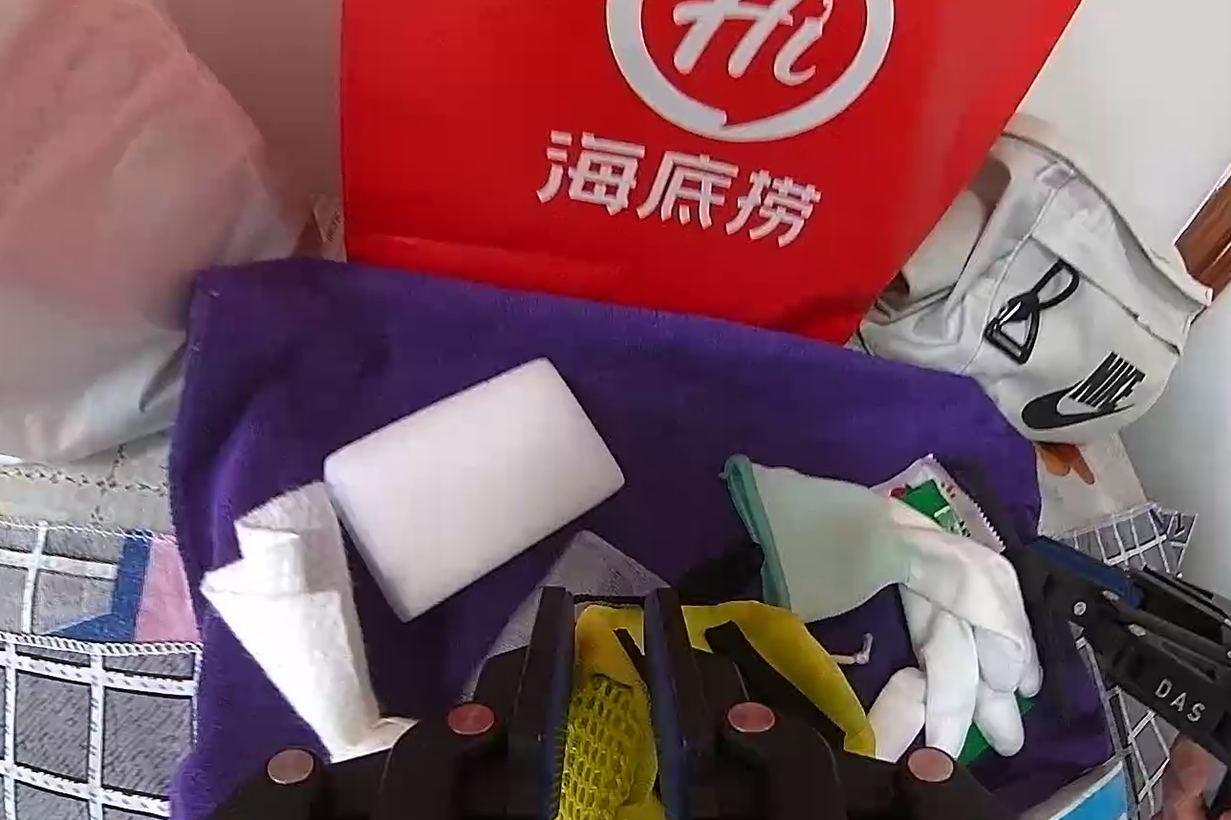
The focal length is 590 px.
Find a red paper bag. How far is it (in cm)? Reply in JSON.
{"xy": [698, 53], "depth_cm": 13.6}
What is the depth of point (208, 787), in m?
0.100
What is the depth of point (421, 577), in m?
0.148
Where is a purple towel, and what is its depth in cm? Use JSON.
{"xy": [310, 356], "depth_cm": 16.9}
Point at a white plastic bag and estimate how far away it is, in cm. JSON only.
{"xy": [145, 169], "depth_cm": 10.6}
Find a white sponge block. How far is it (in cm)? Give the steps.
Position in the image: (469, 480)
Opposite edges: (427, 407), (515, 554)
Span in the image = sqrt((515 - 427)^2 + (554 - 407)^2) = 171 px
True span: about 4.9 cm
Depth = focal length * true span / span in the image = 590 * 4.9 / 171 = 16.9 cm
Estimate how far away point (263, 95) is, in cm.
17.2
